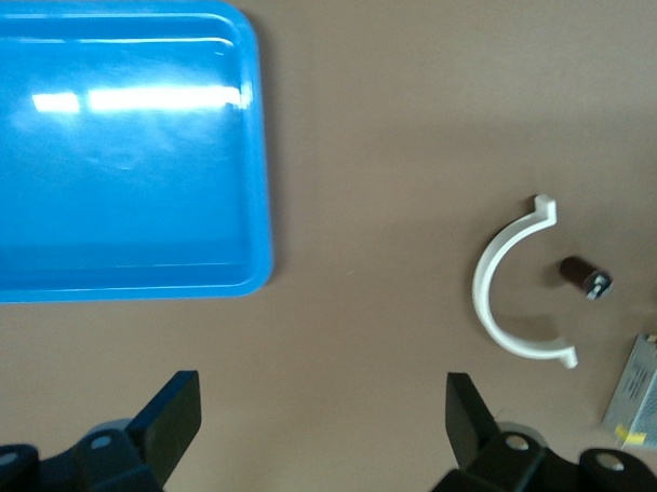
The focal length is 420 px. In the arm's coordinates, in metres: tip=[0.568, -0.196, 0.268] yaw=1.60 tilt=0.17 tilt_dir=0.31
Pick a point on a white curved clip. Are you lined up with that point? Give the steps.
White curved clip: at (544, 217)
Where the gripper would land: (325, 232)
Error right in the image ≈ 0.217 m
Error up in the image ≈ 0.012 m
Image right, in the arm's axes = (cos(yaw), sin(yaw)) = (cos(1.60), sin(1.60)) = (-0.029, 1.000)
Image up, in the arm's axes = (-sin(yaw), cos(yaw)) = (-1.000, -0.029)
Move = error right · image right + error up · image up = 0.217 · (-0.029, 1.000) + 0.012 · (-1.000, -0.029) = (-0.018, 0.217) m
New position = tip + move = (0.568, -0.196) + (-0.018, 0.217) = (0.550, 0.021) m
Length of the move = √((-0.018)² + 0.217²) = 0.218 m
Lined up (within 0.02 m)? 0.218 ≥ 0.02, so no
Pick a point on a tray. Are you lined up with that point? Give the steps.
Tray: at (133, 167)
Where the gripper would land: (325, 232)
Error right in the image ≈ -0.182 m
Error up in the image ≈ 0.071 m
Image right, in the arm's axes = (cos(yaw), sin(yaw)) = (cos(1.60), sin(1.60)) = (-0.029, 1.000)
Image up, in the arm's axes = (-sin(yaw), cos(yaw)) = (-1.000, -0.029)
Move = error right · image right + error up · image up = -0.182 · (-0.029, 1.000) + 0.071 · (-1.000, -0.029) = (-0.066, -0.184) m
New position = tip + move = (0.568, -0.196) + (-0.066, -0.184) = (0.502, -0.380) m
Length of the move = √((-0.066)² + (-0.184)²) = 0.195 m
Lined up (within 0.02 m)? 0.195 ≥ 0.02, so no
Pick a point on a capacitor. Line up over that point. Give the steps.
Capacitor: at (594, 281)
Where the gripper would land: (325, 232)
Error right in the image ≈ 0.262 m
Error up in the image ≈ -0.049 m
Image right, in the arm's axes = (cos(yaw), sin(yaw)) = (cos(1.60), sin(1.60)) = (-0.029, 1.000)
Image up, in the arm's axes = (-sin(yaw), cos(yaw)) = (-1.000, -0.029)
Move = error right · image right + error up · image up = 0.262 · (-0.029, 1.000) + (-0.049) · (-1.000, -0.029) = (0.041, 0.263) m
New position = tip + move = (0.568, -0.196) + (0.041, 0.263) = (0.609, 0.067) m
Length of the move = √(0.041² + 0.263²) = 0.266 m
Lined up already (within 0.02 m)? 0.266 ≥ 0.02, so no
